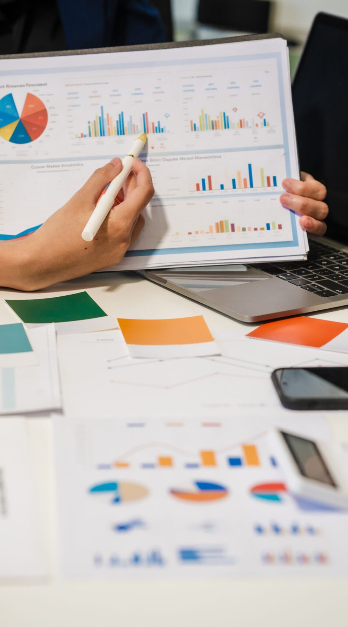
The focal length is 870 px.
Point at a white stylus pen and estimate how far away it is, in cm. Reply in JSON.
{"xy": [112, 192], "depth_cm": 86.2}
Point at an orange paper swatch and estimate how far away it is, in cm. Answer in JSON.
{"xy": [166, 330], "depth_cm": 80.3}
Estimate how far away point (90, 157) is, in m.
0.908
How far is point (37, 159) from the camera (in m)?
0.908
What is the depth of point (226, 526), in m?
0.577
